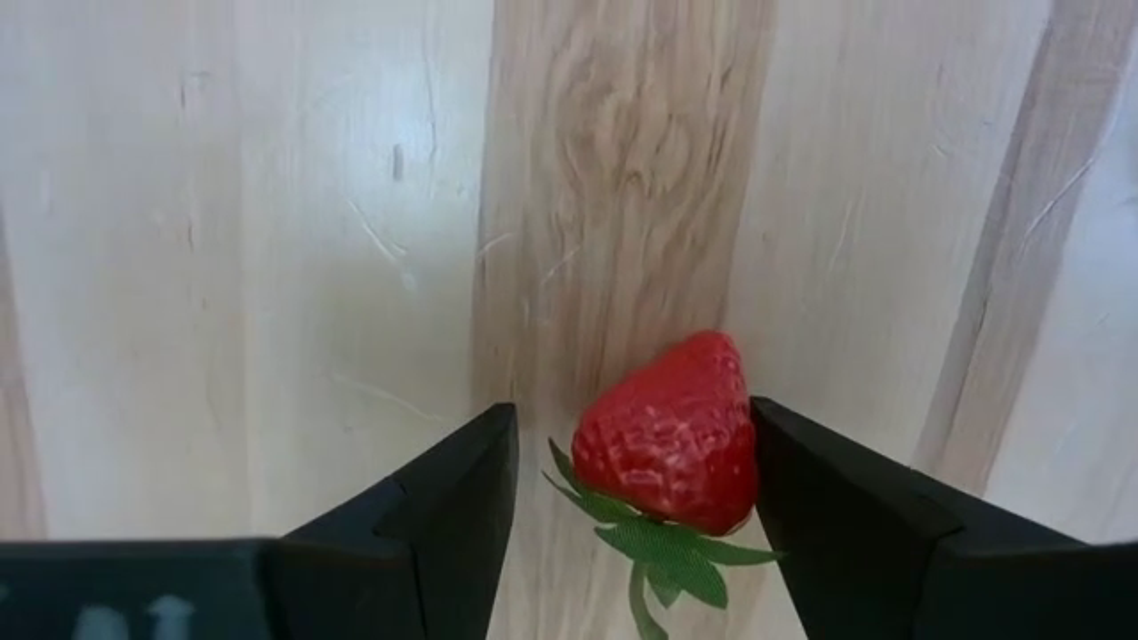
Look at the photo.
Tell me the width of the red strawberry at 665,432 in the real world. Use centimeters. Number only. 2.8
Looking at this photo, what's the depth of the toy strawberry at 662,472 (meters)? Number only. 0.084
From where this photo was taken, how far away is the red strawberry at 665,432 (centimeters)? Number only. 8.6
